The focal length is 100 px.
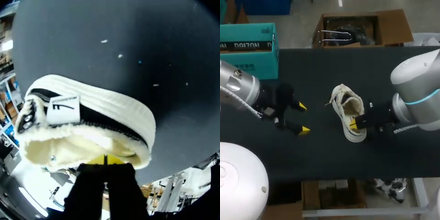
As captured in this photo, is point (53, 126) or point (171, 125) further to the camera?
point (171, 125)

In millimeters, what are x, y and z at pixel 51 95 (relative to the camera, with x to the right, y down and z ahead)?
(-74, -19, 106)

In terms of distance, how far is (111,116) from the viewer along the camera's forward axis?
8.3 cm

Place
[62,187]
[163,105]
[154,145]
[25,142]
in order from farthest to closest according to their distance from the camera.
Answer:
[62,187], [154,145], [163,105], [25,142]

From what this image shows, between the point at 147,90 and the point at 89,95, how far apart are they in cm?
6.0

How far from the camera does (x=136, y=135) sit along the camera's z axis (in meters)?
0.08

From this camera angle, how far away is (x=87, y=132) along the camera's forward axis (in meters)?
0.07

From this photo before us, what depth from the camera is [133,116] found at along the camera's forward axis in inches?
3.34

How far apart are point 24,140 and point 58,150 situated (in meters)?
0.07

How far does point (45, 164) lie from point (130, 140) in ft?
0.41

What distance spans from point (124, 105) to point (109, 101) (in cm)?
1.5

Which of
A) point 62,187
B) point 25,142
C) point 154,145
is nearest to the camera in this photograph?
point 25,142

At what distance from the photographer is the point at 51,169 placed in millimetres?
104

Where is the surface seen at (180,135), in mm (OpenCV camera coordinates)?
(90, 30, 94)

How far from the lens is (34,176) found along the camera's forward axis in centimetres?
208.1

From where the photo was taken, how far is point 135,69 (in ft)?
0.27

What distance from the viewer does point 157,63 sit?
0.07 m

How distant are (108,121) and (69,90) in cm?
6.2

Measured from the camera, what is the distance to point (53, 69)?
0.13 metres

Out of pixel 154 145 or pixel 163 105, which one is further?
pixel 154 145

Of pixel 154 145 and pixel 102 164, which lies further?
pixel 154 145

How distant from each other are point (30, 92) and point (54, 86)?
6.6 centimetres

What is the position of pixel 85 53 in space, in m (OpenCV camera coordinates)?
(-0.027, -0.065, 0.095)
